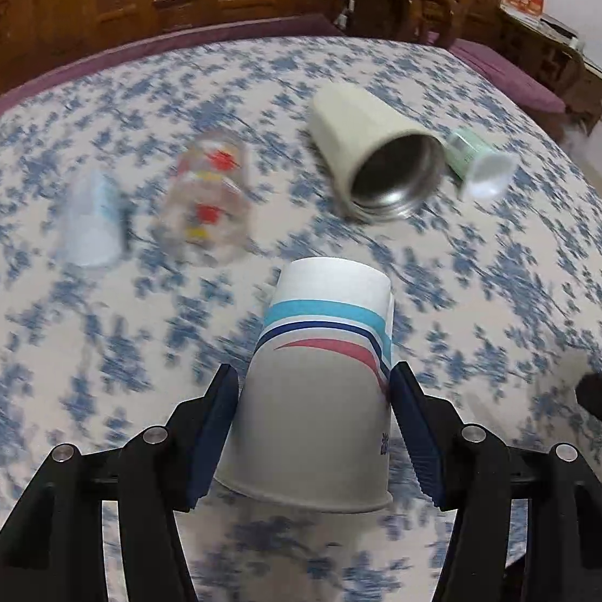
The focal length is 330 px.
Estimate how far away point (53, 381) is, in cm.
18.0
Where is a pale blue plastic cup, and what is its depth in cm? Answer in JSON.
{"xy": [92, 226], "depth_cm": 20.3}
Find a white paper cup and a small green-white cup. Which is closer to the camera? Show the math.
White paper cup: pixel (322, 378), depth: about 9.8 cm
Small green-white cup: pixel (478, 164), depth: about 27.6 cm
Compare the depths: 9.8 < 27.6
Answer: white paper cup
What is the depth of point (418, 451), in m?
0.081
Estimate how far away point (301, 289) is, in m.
0.117
